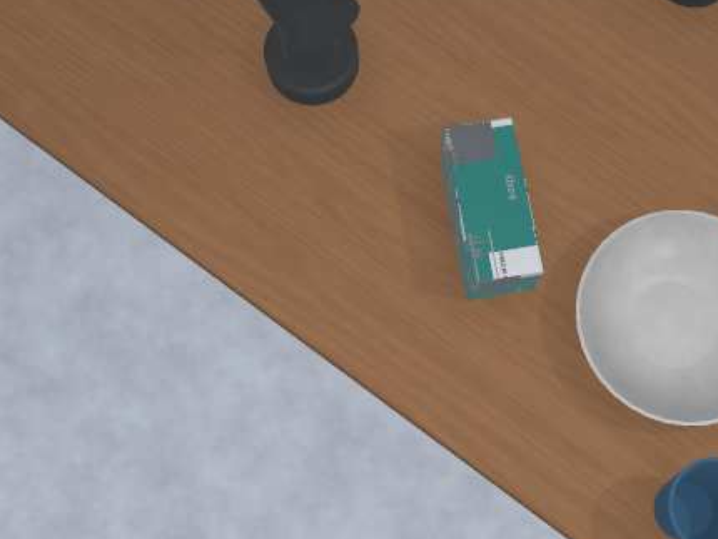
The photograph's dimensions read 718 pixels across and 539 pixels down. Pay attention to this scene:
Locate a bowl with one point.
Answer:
(685, 317)

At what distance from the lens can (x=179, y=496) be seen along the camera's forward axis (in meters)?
1.670

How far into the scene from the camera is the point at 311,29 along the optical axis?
87.4 cm

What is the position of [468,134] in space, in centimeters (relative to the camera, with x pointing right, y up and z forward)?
(8.9, 11.0, 93.5)

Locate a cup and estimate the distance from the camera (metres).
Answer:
(712, 508), 0.930 metres

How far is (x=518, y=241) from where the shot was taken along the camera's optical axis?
2.998 feet

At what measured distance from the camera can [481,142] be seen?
3.061ft

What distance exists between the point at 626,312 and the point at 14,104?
22.14 inches

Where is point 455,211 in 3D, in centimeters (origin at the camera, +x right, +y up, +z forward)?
(8.0, 4.9, 95.4)

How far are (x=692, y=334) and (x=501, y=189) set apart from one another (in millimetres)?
208

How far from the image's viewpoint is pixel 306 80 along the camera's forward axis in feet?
3.242

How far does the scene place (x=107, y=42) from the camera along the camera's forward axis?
103.7 centimetres

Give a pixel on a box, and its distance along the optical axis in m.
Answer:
(490,209), 0.920 m

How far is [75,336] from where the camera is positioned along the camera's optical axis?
172.6cm

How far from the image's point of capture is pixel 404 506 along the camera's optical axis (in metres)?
1.660
